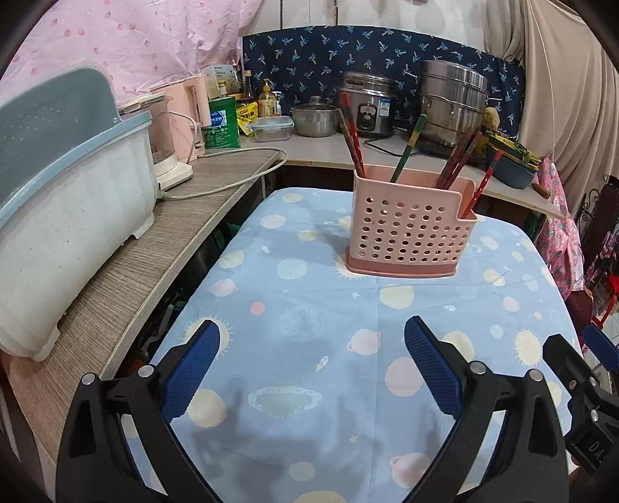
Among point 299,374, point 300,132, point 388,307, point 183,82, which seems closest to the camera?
point 299,374

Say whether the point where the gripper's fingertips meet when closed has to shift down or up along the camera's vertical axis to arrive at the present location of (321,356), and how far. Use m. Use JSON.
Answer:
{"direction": "down", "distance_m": 0.084}

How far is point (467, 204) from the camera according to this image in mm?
303

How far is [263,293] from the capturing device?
1.047 feet

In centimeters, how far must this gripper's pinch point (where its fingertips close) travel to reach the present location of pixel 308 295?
18.8

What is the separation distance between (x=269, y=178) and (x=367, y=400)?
0.662m

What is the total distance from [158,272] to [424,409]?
356mm

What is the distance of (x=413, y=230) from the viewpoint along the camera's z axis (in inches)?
11.39

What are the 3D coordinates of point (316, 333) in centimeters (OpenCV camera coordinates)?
(0.7, 9.9, 27.3)

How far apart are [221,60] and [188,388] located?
1.242 metres

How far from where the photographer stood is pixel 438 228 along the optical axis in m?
0.283

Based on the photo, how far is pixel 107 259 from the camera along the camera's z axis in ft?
0.898

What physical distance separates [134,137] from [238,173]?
0.270 m

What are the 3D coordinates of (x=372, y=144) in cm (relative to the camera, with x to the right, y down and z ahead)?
(22.0, -37.8, 76.4)

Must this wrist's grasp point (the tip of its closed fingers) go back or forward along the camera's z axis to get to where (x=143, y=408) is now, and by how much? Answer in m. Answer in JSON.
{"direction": "back", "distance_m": 0.085}

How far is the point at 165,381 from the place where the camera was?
62mm

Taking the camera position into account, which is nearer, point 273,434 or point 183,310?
point 273,434

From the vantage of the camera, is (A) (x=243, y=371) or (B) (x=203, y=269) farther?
(B) (x=203, y=269)

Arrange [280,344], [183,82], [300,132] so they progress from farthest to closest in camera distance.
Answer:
[300,132] → [183,82] → [280,344]

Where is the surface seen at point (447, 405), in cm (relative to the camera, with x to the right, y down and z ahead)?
(4.9, 5.6, 6.1)

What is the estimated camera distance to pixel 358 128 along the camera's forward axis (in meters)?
0.798

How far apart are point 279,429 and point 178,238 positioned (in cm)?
28.7

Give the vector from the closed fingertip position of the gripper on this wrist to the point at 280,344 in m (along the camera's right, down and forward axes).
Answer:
(-0.035, 0.075, 0.131)

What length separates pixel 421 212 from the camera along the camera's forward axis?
0.270 m

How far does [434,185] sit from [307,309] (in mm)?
249

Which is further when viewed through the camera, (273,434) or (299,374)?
(299,374)

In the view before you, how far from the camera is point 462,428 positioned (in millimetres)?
40
